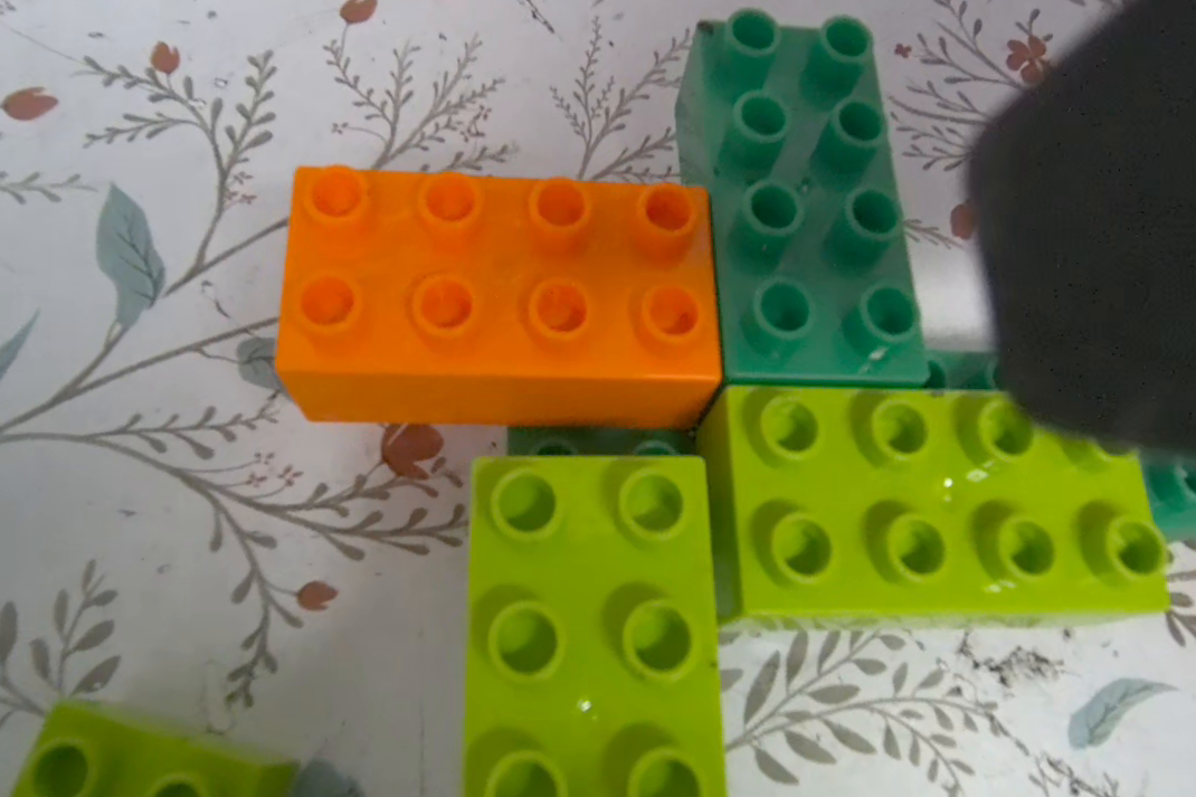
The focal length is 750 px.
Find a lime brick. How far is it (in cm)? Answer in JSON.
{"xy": [597, 739], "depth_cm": 8.6}
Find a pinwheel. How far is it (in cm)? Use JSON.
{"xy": [795, 284], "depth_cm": 11.3}
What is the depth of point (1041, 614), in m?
0.11
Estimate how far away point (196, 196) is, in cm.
14.7
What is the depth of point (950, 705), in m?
0.13
